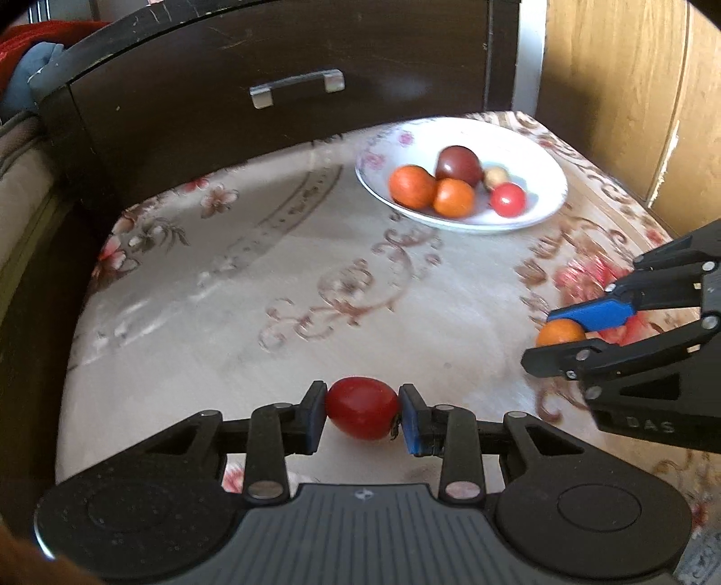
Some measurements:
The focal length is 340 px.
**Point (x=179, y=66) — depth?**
21.9 cm

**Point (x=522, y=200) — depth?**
23.2 cm

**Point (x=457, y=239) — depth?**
25.3 cm

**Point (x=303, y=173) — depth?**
31.8 cm

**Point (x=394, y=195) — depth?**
24.1 cm

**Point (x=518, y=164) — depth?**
28.4 cm

